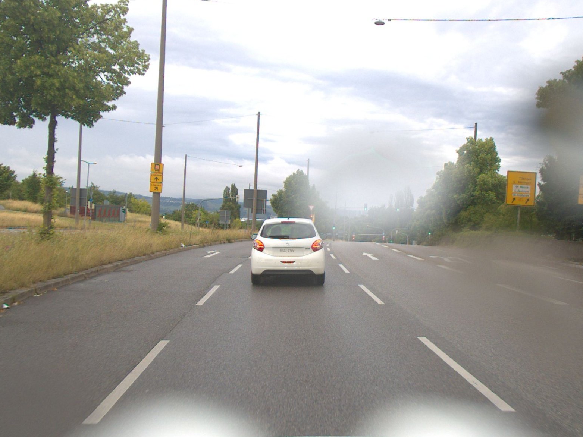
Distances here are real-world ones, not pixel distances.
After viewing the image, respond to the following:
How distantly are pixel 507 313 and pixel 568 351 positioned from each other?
120 inches

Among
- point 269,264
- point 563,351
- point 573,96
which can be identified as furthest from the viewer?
point 573,96

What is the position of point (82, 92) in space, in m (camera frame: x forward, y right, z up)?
(16.95, -5.82, 3.35)

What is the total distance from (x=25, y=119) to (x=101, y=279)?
6.82 metres

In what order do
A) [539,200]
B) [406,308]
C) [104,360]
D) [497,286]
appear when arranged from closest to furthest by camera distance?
[104,360], [406,308], [497,286], [539,200]

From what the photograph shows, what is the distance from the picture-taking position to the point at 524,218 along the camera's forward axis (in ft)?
120

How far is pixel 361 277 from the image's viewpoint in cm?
1534

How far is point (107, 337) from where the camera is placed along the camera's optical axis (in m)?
7.69

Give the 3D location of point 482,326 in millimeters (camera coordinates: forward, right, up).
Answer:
(8695, 2780, -1495)

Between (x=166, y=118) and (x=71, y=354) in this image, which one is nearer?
(x=71, y=354)

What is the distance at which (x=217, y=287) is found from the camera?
1312cm

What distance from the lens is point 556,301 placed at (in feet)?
37.1

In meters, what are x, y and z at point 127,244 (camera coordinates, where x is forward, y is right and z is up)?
(20.27, -5.48, -0.82)

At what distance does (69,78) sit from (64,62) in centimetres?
68

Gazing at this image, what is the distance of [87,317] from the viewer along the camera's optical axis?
9231 mm

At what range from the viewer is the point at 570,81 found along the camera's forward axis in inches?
1040

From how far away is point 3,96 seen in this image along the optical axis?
16.8 meters

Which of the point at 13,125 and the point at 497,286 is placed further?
the point at 13,125

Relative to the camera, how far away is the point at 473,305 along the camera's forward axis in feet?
35.6

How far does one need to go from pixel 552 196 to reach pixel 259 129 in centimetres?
3470

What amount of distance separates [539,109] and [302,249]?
696 inches

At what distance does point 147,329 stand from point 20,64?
433 inches

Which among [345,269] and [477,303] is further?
[345,269]
